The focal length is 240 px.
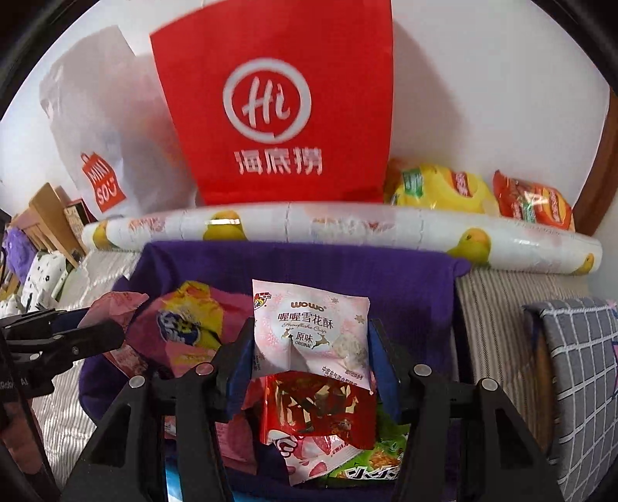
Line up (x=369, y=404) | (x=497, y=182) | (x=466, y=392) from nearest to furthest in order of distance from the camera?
(x=466, y=392) → (x=369, y=404) → (x=497, y=182)

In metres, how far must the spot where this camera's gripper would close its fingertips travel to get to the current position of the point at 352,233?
0.11

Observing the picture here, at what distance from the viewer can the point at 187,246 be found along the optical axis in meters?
0.24

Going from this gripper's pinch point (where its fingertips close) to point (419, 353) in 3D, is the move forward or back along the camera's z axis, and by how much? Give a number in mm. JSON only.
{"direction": "forward", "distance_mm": 42}

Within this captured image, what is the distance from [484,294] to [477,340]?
2.26 inches

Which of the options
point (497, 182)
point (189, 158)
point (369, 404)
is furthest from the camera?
point (497, 182)

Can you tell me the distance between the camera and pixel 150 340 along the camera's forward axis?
14.4cm

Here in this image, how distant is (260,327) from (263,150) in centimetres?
18.2

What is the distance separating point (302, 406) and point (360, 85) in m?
0.23

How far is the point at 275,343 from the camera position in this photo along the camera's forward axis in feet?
0.32

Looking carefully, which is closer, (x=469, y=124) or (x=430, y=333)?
(x=430, y=333)

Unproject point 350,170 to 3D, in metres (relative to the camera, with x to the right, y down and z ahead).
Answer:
(0.036, -0.091, 0.219)

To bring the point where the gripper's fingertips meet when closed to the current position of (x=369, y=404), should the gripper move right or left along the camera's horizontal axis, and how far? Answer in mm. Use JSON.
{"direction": "right", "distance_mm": 28}

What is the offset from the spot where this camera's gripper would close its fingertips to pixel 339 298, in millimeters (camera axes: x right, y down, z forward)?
(12, -19, -11)

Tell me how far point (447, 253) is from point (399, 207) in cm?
6.3

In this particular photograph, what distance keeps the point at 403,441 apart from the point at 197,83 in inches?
12.62

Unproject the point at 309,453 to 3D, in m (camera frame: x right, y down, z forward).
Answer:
(-0.003, 0.121, 0.115)

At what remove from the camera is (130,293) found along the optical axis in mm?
132

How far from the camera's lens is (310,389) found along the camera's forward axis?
11.1cm

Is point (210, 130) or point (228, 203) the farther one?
point (228, 203)

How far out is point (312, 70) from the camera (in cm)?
14.7

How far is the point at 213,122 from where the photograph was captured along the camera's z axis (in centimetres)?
19.3

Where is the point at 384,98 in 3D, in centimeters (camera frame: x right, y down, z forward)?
(5.9, -13.8, 15.9)

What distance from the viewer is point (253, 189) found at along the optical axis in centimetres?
25.8

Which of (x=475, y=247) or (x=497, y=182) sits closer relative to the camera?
(x=475, y=247)

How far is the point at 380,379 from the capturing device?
0.09 meters

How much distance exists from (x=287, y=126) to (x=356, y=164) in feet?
0.24
